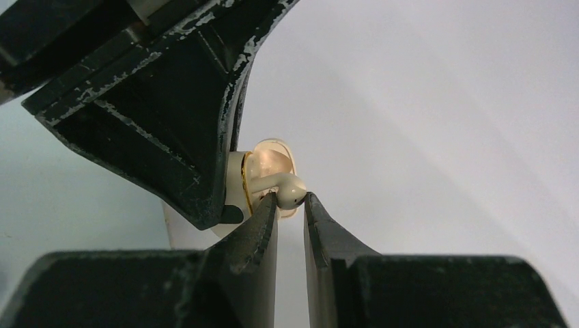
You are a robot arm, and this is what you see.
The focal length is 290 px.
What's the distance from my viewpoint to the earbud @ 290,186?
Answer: About 13.9 cm.
